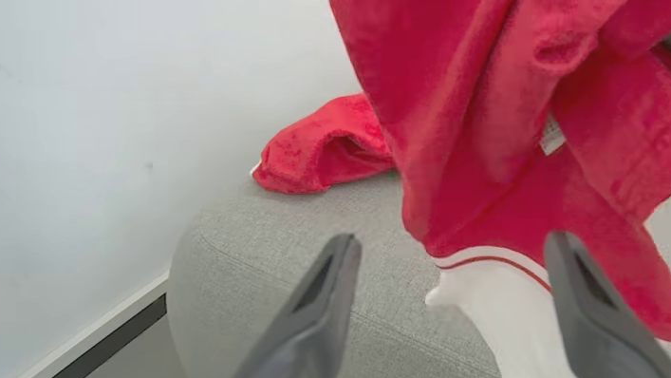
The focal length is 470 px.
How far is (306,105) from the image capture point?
3.224 feet

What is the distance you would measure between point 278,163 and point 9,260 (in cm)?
35.3

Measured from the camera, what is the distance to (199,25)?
2.358 ft

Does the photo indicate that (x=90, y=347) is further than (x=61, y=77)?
Yes

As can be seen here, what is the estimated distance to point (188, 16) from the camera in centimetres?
70.0

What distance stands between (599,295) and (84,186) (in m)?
0.680

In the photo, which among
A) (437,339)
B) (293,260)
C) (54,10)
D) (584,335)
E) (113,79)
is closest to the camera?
(584,335)

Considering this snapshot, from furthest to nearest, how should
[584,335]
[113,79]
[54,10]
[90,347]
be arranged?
1. [90,347]
2. [113,79]
3. [54,10]
4. [584,335]

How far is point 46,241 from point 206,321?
0.274 m

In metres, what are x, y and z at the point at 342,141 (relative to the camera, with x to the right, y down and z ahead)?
(0.009, -0.049, 0.486)

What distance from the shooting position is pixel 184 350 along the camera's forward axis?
21.46 inches

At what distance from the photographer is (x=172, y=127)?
2.419ft

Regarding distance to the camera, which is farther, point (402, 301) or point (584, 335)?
point (402, 301)

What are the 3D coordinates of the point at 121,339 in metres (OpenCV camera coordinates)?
(-0.318, 0.230, 0.772)

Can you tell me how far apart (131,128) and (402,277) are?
455 mm

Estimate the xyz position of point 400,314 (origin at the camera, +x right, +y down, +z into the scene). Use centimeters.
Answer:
(5.5, 10.8, 39.1)

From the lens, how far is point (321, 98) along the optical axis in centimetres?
101.8

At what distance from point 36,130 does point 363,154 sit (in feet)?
1.219

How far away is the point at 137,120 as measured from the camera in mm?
690

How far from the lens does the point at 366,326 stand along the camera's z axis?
397 mm

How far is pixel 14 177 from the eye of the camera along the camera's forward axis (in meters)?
0.588

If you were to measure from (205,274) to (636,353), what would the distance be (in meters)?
0.458

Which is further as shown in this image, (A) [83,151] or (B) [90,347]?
(B) [90,347]
